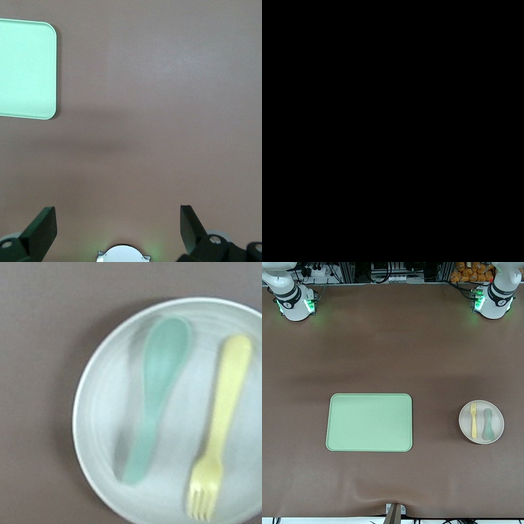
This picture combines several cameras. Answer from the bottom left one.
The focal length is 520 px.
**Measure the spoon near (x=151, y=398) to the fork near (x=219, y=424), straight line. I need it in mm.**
~64 millimeters

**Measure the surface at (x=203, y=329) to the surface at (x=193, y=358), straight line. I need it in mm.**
~25 millimeters

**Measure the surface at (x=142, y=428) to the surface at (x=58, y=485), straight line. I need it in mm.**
~90 millimeters

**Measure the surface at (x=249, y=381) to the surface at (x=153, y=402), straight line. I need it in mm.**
~85 millimeters

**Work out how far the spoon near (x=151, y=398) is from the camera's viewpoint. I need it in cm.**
~43.8 centimeters

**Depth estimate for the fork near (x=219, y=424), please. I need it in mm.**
~453 millimeters

